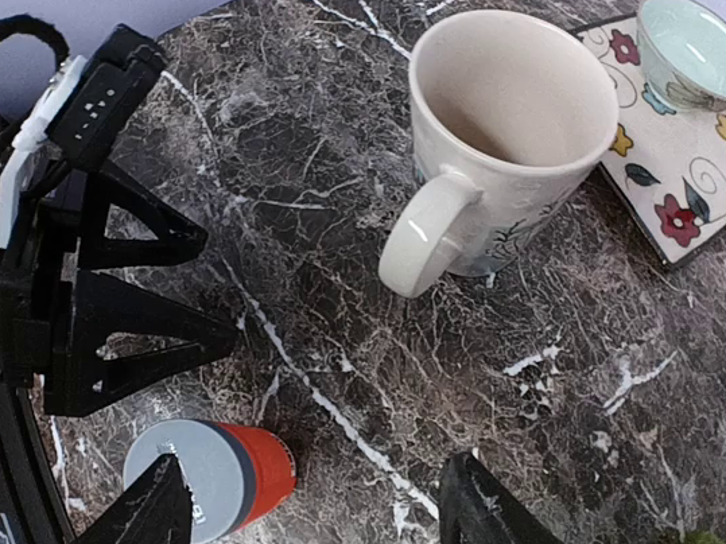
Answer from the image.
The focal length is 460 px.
Q: Does the flowered coaster at pixel (680,168) appear somewhere other than right of the photo's centre?
A: no
Q: Pulling the teal bowl at pixel (698,65) toward the side edge of the photo it's closest to: left or right?
A: right
